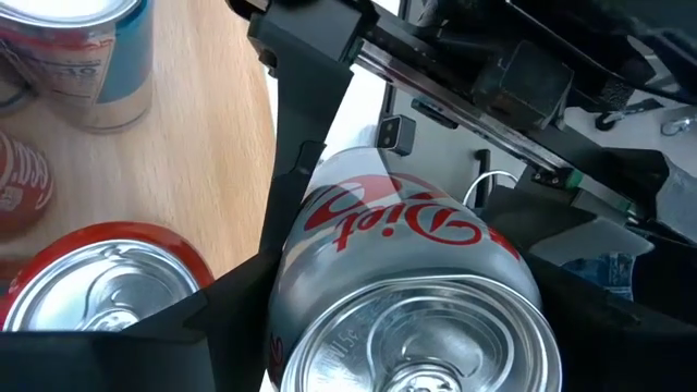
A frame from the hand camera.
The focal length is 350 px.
> Range to the blue-and-white can seen at x=76, y=54? A rough figure will do. Reply in plain English.
11 centimeters or so.
> is the silver Diet Coke can seen at x=403, y=250 further away than 20 centimeters from cam
Yes or no?
no
> i need the depth for the wooden shelf seen at x=208, y=143
A rough figure will do. Reply in plain English.
It's roughly 24 centimeters from the lens.
> The spot at pixel x=362, y=105 or the red can seen at x=99, y=284: which one is nearer the camera? Reply in plain English.
It's the red can seen at x=99, y=284.
> Could you estimate how far the spot at pixel x=423, y=303 is from the camera? A rough figure will do. Reply in plain English.
6 centimeters, roughly.
> How far does the camera sit from the spot at pixel x=332, y=32? A rough figure will do. Reply in plain English.
Roughly 9 centimeters from the viewpoint.
